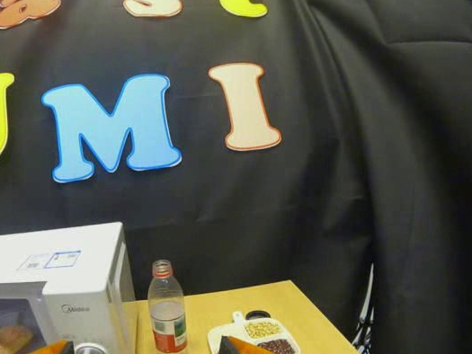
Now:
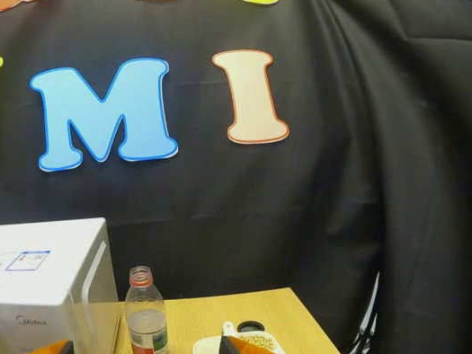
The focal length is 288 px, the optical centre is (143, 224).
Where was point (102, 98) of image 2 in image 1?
[109, 112]
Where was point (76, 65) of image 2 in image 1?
[84, 81]
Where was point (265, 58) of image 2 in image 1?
[257, 70]
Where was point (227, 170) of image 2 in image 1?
[227, 175]
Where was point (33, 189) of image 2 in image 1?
[49, 199]
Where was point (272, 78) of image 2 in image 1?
[264, 88]
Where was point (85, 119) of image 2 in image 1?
[95, 133]
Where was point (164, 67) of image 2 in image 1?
[166, 83]
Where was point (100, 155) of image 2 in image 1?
[110, 166]
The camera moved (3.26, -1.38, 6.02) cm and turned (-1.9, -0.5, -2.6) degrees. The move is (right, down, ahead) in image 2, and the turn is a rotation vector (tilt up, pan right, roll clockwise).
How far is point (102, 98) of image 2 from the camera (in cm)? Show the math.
In image 1: (109, 112)
Lens distortion: too large to triangulate
Depth by eye ≈ 62.3 cm
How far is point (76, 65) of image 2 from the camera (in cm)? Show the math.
In image 1: (84, 81)
Lens distortion: too large to triangulate
Depth by eye ≈ 59.9 cm
